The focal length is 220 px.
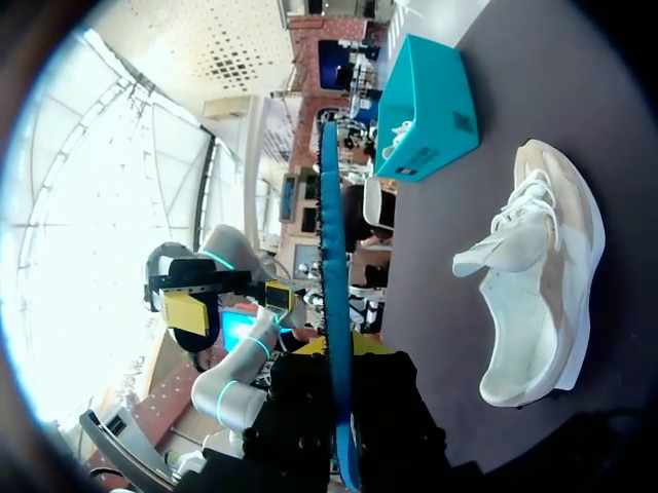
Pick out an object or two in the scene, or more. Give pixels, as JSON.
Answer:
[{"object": "insole", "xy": [331, 248]}, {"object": "shoe", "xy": [540, 267]}]

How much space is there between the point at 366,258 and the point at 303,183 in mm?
5270

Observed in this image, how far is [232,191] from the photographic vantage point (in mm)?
6939

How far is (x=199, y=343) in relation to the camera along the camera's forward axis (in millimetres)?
198

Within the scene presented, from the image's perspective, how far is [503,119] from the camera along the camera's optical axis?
23.8cm

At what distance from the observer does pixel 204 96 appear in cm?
467.5

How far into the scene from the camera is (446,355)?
1.281 feet

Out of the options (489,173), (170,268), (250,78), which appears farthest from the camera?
(250,78)

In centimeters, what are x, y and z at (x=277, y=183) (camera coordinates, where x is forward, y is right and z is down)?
(743.4, -247.3, -254.9)

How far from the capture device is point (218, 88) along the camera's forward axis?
180.81 inches

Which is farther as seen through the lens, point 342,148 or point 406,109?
point 342,148

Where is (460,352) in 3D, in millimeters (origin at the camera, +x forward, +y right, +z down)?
(345, 225, 195)

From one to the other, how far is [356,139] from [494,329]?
5402mm

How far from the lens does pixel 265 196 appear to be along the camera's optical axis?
24.447 ft

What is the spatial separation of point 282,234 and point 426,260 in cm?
711.1

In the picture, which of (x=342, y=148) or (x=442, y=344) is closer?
(x=442, y=344)

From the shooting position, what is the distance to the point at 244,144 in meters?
6.389

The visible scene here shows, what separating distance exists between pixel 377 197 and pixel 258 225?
6.932m
